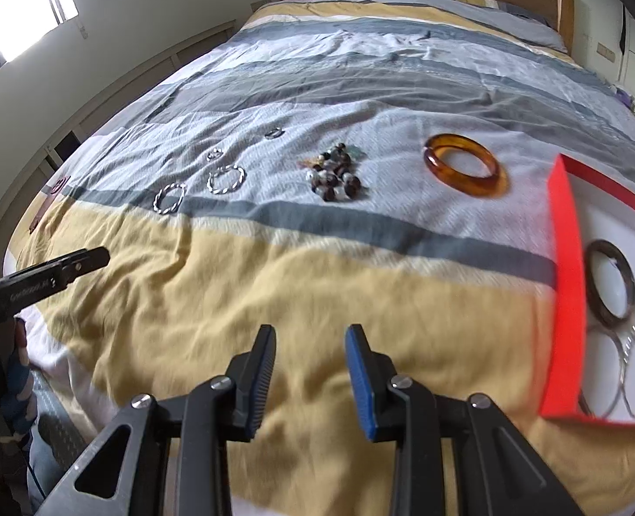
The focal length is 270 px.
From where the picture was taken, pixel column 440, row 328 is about 14 cm away.
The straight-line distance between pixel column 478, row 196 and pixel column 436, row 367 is 14 cm.
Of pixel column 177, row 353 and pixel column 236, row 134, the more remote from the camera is pixel column 236, row 134.
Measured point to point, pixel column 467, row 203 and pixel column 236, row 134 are 26 cm apart.
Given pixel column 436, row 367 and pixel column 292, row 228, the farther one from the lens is pixel column 292, row 228.
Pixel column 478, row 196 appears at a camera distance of 19 cm.
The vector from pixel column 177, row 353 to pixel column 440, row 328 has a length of 16 cm.
